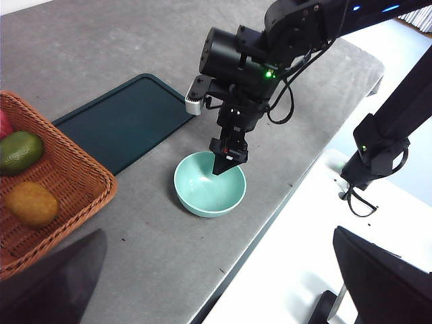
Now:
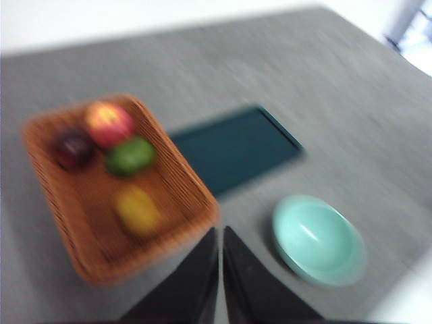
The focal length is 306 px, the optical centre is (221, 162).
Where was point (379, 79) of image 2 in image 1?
[257, 26]
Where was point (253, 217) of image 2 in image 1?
[156, 179]
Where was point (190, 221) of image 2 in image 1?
[92, 201]
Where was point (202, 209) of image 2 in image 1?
[102, 187]
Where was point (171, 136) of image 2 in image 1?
[59, 121]
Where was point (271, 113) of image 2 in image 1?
[159, 77]
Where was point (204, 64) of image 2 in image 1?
[80, 38]
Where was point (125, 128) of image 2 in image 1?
[1, 125]
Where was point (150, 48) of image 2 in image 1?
[17, 30]
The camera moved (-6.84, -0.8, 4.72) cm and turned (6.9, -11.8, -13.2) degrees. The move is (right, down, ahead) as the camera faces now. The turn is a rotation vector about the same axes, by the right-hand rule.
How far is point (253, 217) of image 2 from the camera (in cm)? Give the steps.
In image 1: (156, 179)
Lens distortion: small
With the camera's turn undone = (156, 179) rotated by (-6.9, 11.8, 13.2) degrees = (213, 207)
Disparity in x = 213 - 253 = -40 px
Pixels from centre = 213 - 221 = -8 px
Depth = (focal length * move right - pixels from centre * move ahead) / disparity = (306 * (-6.84) - (-8) * 4.72) / (-40) = (-2093.04 - (-37.76)) / (-40) = -2055.28 / (-40) = 51.4 cm
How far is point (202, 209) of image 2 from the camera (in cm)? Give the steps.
In image 1: (102, 187)
Lens distortion: small
With the camera's turn undone = (102, 187) rotated by (-6.9, 11.8, 13.2) degrees = (162, 202)
Disparity in x = 162 - 202 = -40 px
Pixels from centre = 162 - 221 = -59 px
Depth = (focal length * move right - pixels from centre * move ahead) / disparity = (306 * (-6.84) - (-59) * 4.72) / (-40) = (-2093.04 - (-278.48)) / (-40) = -1814.56 / (-40) = 45.4 cm
